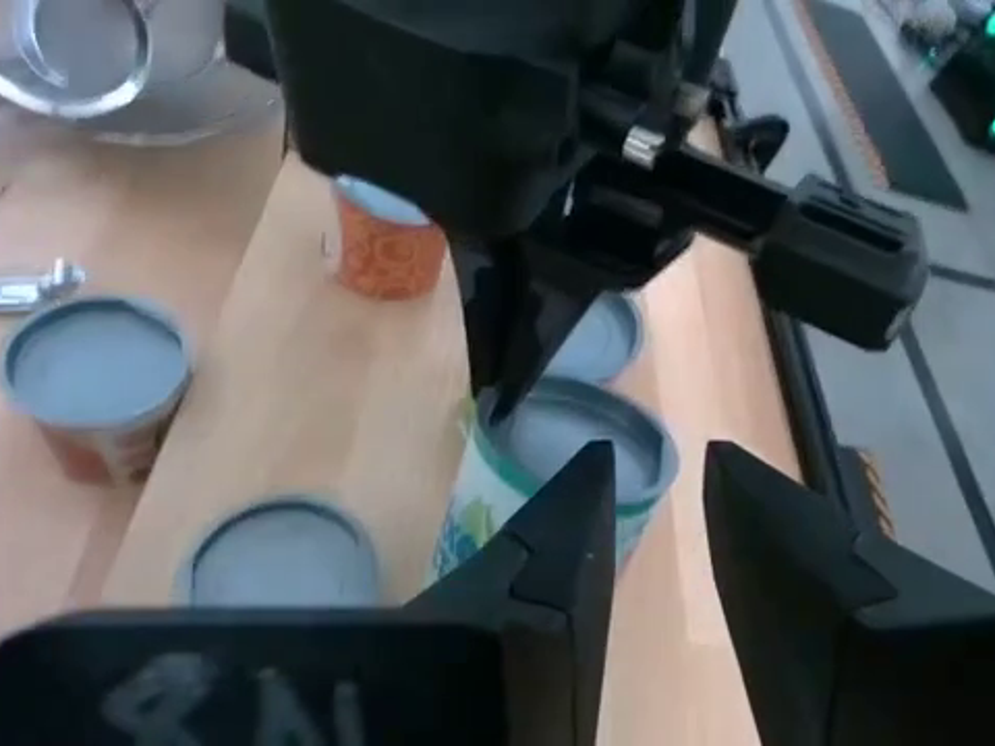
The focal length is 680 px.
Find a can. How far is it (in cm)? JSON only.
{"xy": [384, 255], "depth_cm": 32.8}
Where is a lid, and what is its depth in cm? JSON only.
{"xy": [282, 556], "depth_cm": 24.2}
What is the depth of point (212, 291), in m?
0.37
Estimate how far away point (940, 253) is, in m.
2.54
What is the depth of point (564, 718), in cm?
6.6
